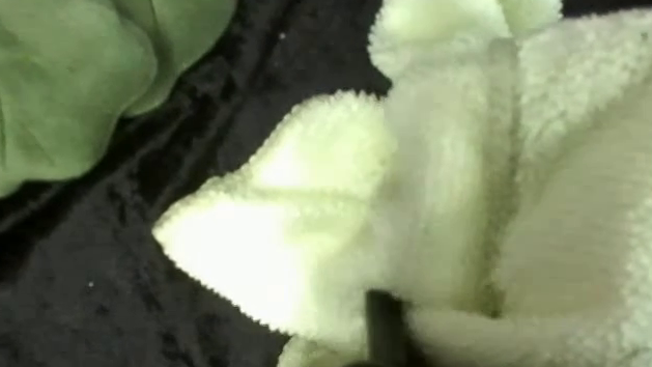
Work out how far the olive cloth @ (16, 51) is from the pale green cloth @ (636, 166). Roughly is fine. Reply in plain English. My estimate is 0.12 meters.
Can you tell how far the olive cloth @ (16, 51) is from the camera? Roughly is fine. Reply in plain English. It's 0.16 meters away.
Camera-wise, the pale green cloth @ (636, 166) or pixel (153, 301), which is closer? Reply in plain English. The pale green cloth @ (636, 166) is in front.
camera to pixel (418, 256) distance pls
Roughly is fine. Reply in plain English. It's about 0.15 meters away.
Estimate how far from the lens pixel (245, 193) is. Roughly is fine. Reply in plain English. I'd say 0.18 meters.
